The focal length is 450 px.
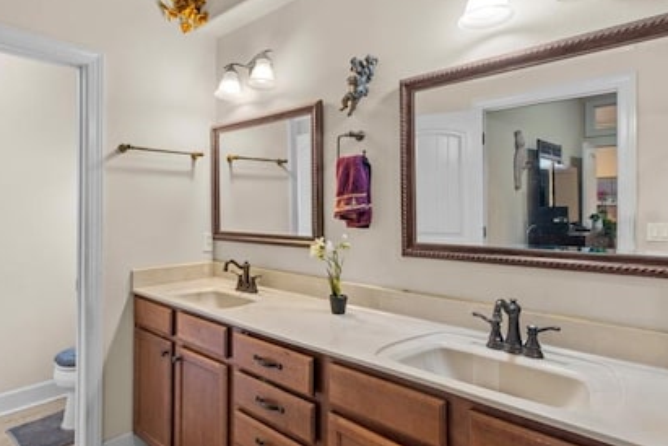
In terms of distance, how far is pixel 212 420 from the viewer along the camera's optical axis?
72.4 inches

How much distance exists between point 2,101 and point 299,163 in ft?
6.59

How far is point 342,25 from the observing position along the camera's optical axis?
82.8 inches

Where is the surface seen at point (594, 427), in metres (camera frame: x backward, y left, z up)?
(-1.02, -0.52, -0.41)

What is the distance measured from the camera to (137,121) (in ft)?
7.52

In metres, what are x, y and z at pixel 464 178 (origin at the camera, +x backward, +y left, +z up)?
(-1.79, -0.48, 0.17)

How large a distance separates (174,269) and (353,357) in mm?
1487

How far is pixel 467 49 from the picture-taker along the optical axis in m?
1.76

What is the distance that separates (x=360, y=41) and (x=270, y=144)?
0.71 m

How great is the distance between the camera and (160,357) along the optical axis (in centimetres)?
210

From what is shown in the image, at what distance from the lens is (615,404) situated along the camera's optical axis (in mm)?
1172

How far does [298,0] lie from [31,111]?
1.93m

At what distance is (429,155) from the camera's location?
186 centimetres

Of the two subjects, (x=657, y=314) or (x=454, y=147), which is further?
(x=454, y=147)

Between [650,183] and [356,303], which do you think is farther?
[356,303]

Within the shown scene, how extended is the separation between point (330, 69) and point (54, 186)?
211cm

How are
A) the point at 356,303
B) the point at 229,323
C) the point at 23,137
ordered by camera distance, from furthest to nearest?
the point at 23,137, the point at 356,303, the point at 229,323

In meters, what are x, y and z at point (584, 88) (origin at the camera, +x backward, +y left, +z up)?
(-1.52, -0.77, 0.42)

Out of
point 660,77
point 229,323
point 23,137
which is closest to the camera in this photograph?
point 660,77

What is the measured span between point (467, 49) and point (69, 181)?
268 cm

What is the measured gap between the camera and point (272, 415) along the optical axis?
162 cm

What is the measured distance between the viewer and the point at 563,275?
1591 millimetres

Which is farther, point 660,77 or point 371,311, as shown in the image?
point 371,311
